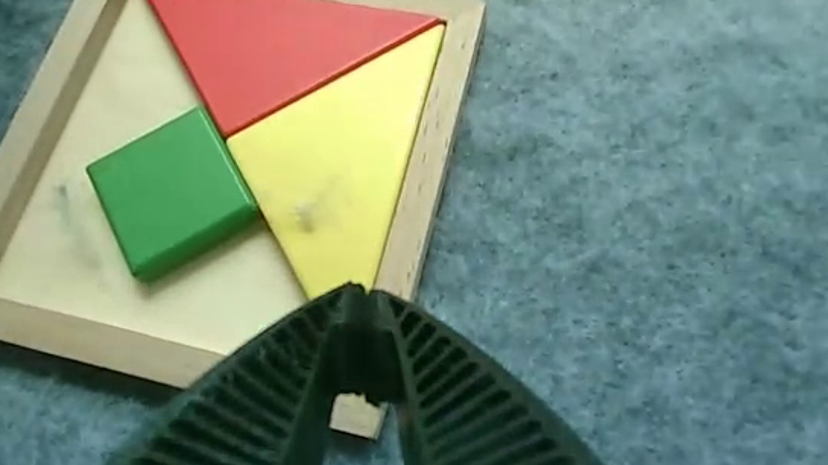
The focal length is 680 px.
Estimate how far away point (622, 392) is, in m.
0.154
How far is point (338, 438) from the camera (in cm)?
15.6
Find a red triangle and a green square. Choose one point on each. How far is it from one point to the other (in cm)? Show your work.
Red triangle: pixel (259, 49), depth ≈ 19.2 cm
Green square: pixel (173, 193), depth ≈ 17.4 cm
Difference in the image plane ≈ 4.4 cm
Depth difference = 19.2 - 17.4 = 1.8 cm
Distance = √(difference in the image plane² + depth difference²) = √(4.4² + 1.8²) = 4.8 cm
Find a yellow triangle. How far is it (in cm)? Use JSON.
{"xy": [322, 163], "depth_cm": 17.6}
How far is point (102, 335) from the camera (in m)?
0.165
